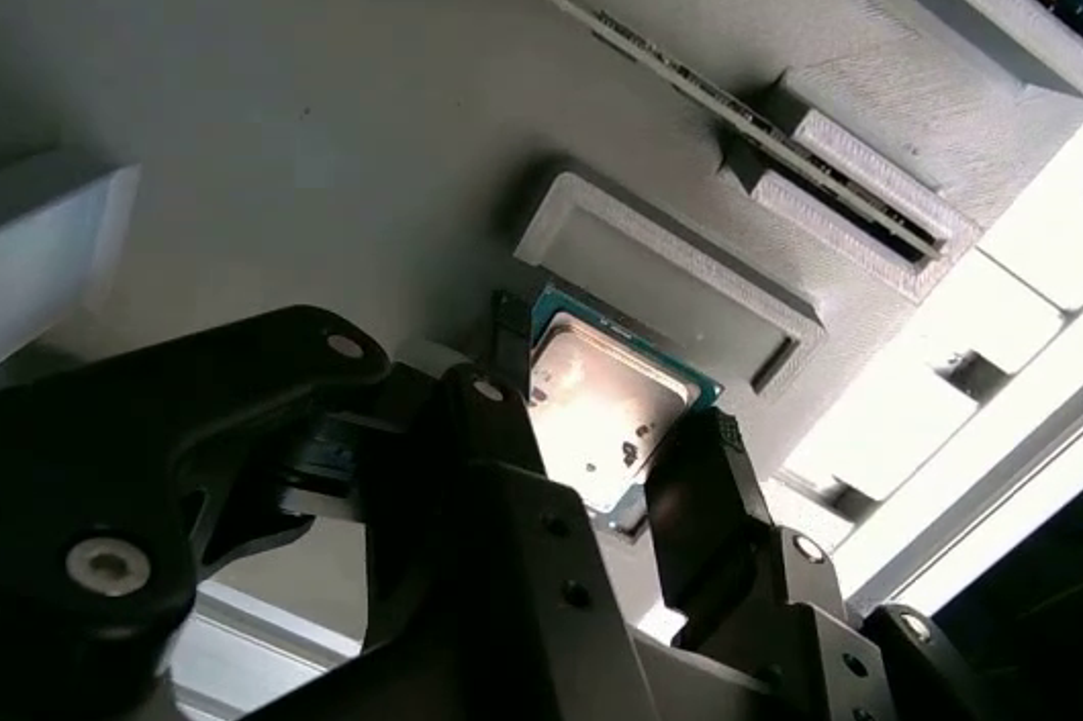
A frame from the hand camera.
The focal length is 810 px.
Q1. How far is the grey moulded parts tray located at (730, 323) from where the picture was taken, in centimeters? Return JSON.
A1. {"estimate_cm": 15.2}

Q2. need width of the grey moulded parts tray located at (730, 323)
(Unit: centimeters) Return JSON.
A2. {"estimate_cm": 2.0}

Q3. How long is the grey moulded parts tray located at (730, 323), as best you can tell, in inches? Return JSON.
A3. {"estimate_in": 2.3}

